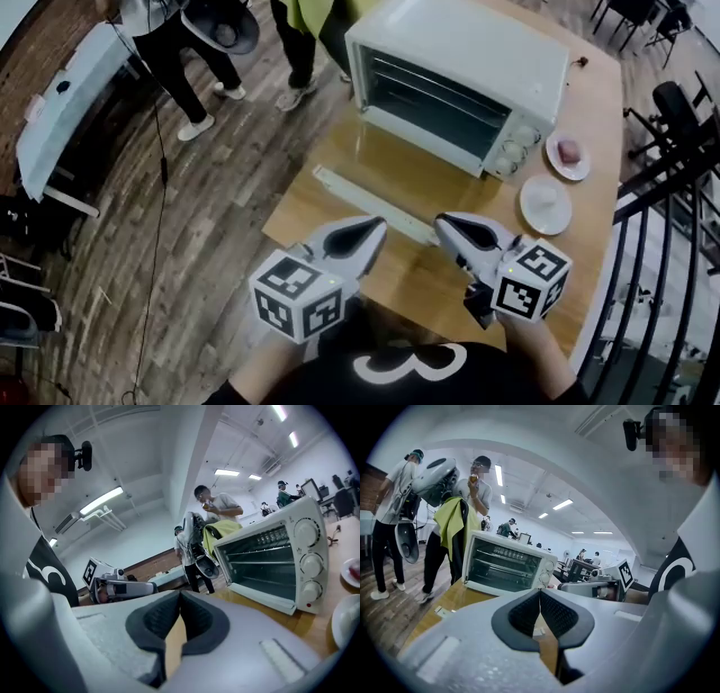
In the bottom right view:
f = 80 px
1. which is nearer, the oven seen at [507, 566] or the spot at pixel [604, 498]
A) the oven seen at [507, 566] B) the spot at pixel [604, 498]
A
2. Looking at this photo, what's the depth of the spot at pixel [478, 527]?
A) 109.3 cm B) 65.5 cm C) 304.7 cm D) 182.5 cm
B
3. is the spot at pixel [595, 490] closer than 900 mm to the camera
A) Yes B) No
B
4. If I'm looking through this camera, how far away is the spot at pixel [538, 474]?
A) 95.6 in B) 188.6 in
A
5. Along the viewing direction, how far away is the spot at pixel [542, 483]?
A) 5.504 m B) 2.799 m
B
